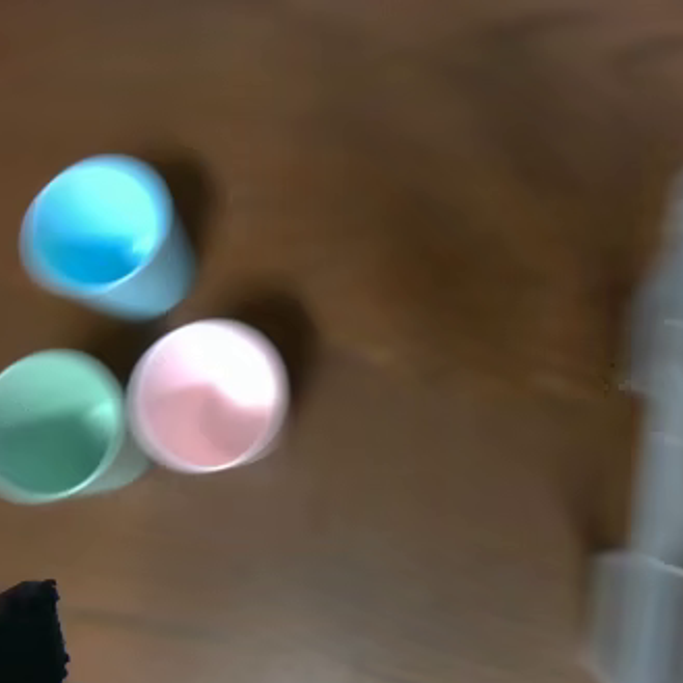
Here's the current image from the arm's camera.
- A guess about which side of the pale pink plastic cup seen at [206, 397] the teal cup seen at [55, 449] is on turned out incorrect. Which side was guessed, right or left?
= right
- In a right-to-left scan of the image, is the pale pink plastic cup seen at [206, 397] met after or before the midpoint?
= after
- Suppose you stand behind the camera facing the same way. Which shoulder, left or right, is the teal cup seen at [55, 449] closer to?
= left
